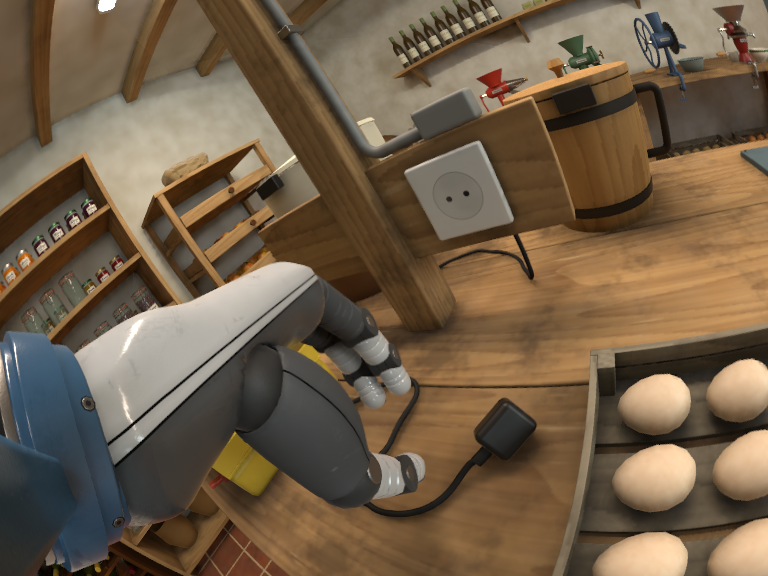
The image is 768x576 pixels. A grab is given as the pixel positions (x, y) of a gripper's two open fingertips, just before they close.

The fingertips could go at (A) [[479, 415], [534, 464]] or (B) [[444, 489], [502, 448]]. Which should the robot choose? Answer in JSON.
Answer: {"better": "A", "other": "finger_hits_object"}

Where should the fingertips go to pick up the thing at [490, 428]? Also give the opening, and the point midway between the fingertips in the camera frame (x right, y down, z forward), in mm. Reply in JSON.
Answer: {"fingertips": [[456, 448], [492, 493]], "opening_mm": 56, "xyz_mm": [70, 142, 216]}

